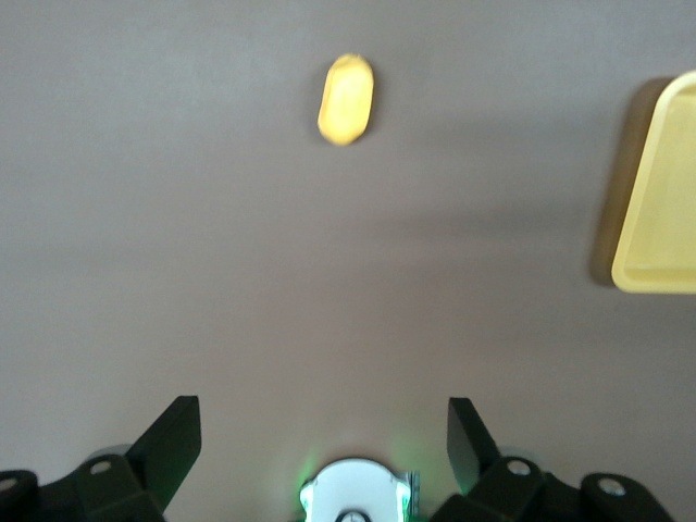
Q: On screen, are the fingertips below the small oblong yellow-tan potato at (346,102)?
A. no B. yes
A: B
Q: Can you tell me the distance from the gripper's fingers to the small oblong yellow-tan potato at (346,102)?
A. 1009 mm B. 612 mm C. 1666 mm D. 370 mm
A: D
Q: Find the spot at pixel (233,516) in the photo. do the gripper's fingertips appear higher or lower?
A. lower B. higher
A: B
